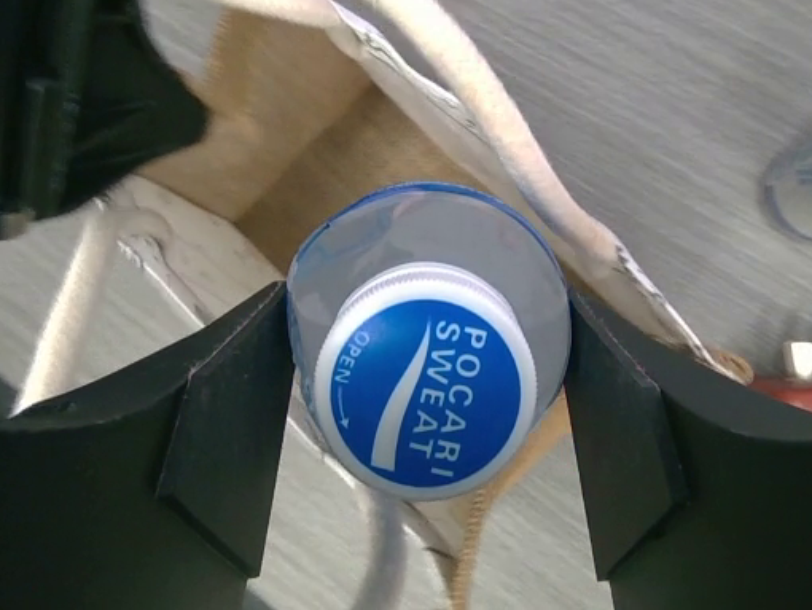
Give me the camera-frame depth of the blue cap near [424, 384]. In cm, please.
Roughly 10.2 centimeters.
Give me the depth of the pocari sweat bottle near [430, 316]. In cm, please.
Roughly 10.0 centimeters.
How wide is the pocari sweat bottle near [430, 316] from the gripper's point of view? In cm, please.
Roughly 5.4 centimeters.
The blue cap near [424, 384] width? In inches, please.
Roughly 1.4 inches.
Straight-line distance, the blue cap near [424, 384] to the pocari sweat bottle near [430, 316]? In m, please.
Roughly 0.012 meters.
